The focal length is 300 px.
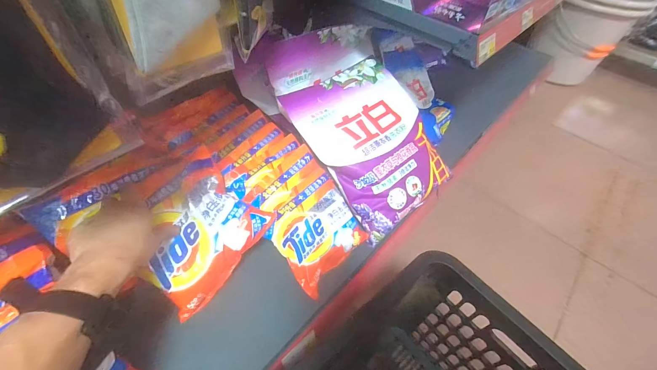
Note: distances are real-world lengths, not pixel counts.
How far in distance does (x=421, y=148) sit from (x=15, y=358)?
565 millimetres

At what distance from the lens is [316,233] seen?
1.540 ft

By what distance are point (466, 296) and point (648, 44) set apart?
1.673 meters

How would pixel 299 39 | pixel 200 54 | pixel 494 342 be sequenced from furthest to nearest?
pixel 299 39 > pixel 494 342 > pixel 200 54

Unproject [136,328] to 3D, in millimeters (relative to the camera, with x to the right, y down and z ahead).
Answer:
(-257, 191, 407)

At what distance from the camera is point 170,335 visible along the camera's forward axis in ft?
1.408

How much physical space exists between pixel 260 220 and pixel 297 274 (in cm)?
10.0

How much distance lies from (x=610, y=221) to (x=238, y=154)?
0.989 metres

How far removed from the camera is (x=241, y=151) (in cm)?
52.7

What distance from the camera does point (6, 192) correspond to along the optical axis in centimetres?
21.5

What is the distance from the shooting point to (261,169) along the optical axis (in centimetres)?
51.3

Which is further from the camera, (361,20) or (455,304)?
(361,20)

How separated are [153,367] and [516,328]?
0.455 metres

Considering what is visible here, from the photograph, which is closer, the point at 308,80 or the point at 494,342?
the point at 494,342

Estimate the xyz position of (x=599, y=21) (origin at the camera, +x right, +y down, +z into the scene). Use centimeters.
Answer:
(95.1, -57.2, 106.8)

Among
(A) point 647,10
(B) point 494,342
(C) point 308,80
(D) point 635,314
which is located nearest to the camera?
(B) point 494,342

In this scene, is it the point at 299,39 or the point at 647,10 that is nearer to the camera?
the point at 299,39

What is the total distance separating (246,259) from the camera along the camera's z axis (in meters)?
0.522

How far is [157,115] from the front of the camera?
50.4 centimetres

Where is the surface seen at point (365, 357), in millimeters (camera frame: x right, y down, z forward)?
(66, 308, 544)

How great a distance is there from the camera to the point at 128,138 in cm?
25.2

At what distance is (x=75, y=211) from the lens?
0.391m

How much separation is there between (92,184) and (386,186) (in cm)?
42.8
